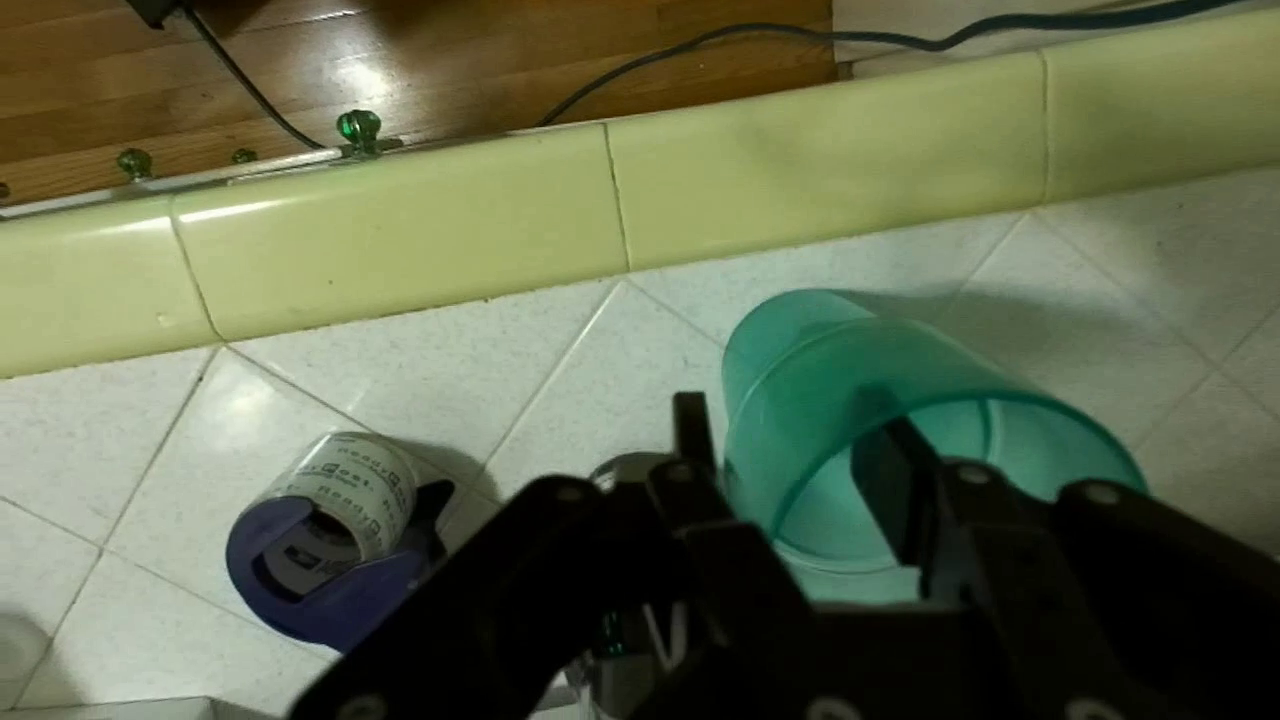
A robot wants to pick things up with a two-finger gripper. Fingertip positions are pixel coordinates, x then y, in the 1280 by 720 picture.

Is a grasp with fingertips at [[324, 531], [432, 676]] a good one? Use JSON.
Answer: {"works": false, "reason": "finger_hits_object"}

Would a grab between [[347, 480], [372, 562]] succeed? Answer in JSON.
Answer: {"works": false, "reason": "too_narrow"}

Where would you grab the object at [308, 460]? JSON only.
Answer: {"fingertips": [[238, 472], [443, 574]]}

